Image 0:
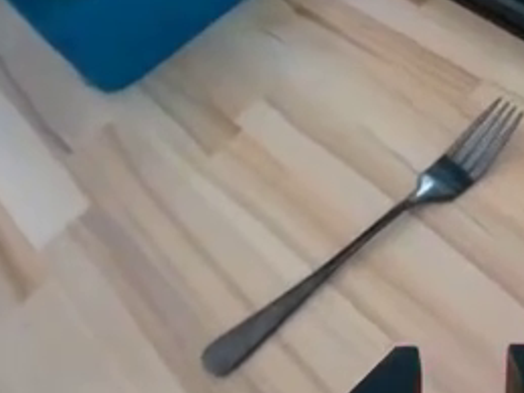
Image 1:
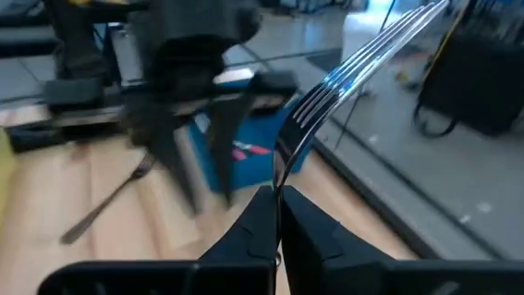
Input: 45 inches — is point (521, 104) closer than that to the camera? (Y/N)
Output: N.
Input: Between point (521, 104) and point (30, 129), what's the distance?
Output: ~98.4 inches.
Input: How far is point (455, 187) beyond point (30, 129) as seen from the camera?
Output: ~44.6 inches.
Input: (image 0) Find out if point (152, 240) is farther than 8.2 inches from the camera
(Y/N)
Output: Y.
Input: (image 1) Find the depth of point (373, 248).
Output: ~2.6 inches.
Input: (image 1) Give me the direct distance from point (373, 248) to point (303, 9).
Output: ~199.3 inches.
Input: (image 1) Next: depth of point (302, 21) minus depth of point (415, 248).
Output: ~148.2 inches.
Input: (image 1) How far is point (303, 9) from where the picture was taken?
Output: ~181.5 inches.
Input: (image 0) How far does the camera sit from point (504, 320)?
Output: ~11.3 inches.
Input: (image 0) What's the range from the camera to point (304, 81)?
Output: ~16.7 inches.
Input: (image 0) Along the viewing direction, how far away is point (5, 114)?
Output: ~20.0 inches.
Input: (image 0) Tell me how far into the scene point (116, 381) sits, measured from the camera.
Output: ~13.7 inches.
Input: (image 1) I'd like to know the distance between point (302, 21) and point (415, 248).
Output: ~166.3 inches.
